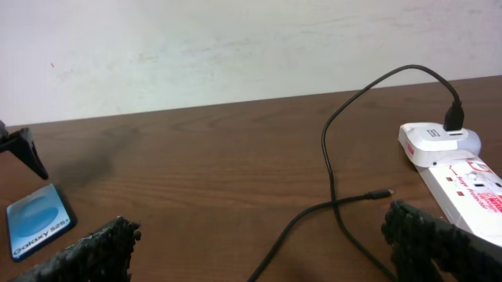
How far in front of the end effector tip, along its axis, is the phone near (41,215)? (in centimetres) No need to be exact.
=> 22 centimetres or so.
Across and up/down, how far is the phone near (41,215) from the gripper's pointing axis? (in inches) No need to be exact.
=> It's 12 inches left and 8 inches down.
